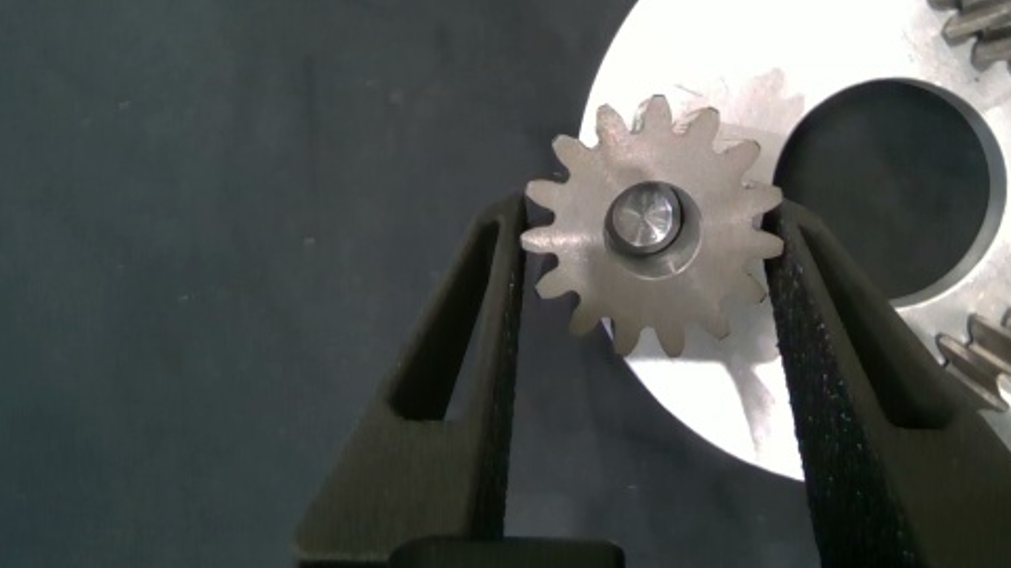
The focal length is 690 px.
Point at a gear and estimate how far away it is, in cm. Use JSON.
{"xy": [653, 238], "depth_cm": 12.0}
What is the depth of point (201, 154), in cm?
16.4
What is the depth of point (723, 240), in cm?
10.7
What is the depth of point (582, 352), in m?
0.165
